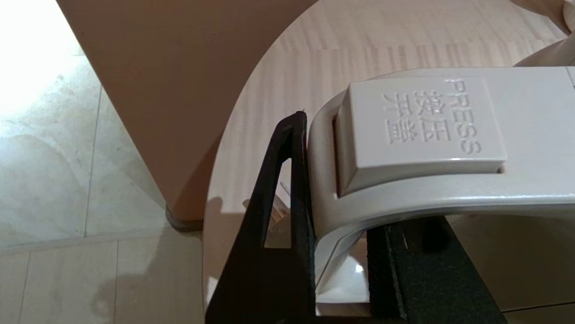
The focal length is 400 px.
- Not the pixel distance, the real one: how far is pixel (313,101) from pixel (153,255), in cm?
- 84.2 centimeters
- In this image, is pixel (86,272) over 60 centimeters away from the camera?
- yes
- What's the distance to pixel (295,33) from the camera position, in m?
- 0.297 meters
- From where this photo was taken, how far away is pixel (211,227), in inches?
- 9.3 inches
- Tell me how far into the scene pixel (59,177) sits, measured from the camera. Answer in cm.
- 106.4 centimeters
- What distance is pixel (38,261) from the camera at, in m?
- 0.973 meters
